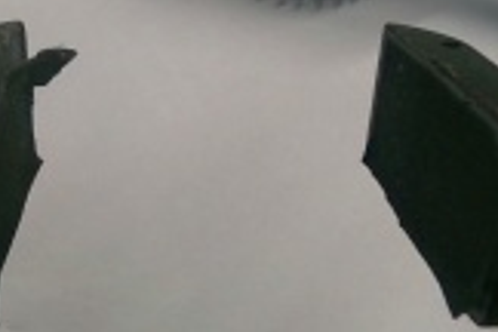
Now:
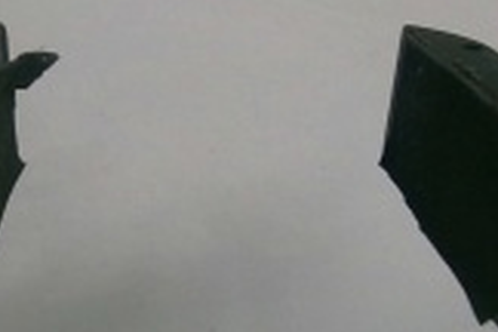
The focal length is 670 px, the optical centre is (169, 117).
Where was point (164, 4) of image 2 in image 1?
out of view
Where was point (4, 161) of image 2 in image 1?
on the gripper
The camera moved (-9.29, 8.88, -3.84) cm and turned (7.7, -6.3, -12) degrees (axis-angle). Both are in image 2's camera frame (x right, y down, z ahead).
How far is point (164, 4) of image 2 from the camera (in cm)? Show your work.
In image 1: out of view, so can't triangulate
Depth ≈ 20.7 cm
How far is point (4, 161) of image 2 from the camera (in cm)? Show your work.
In image 1: it moves with the camera, so can't triangulate
Depth ≈ 10.0 cm
